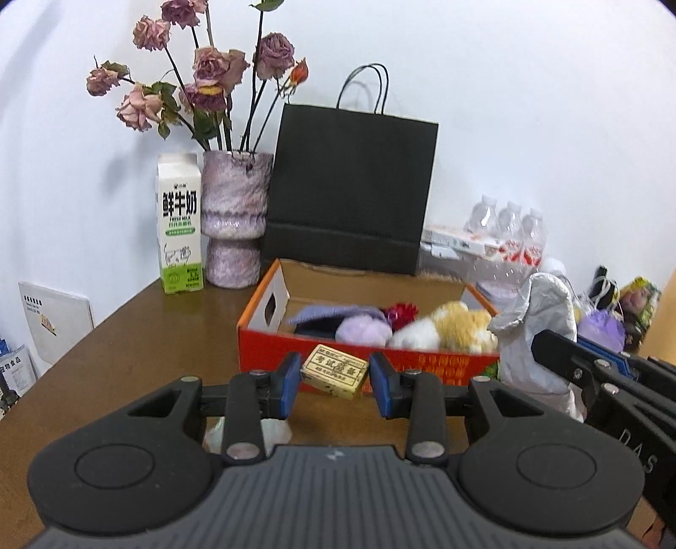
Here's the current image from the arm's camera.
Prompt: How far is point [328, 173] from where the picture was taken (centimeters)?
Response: 47.9

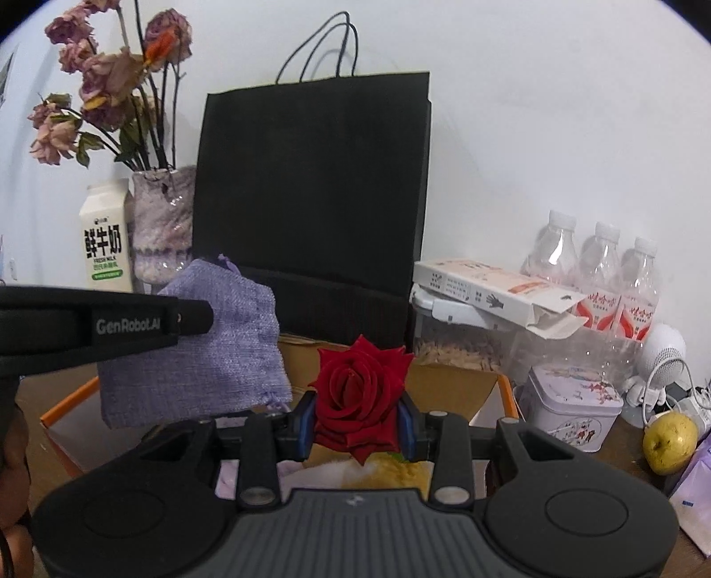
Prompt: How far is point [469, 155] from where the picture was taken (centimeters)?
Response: 33.2

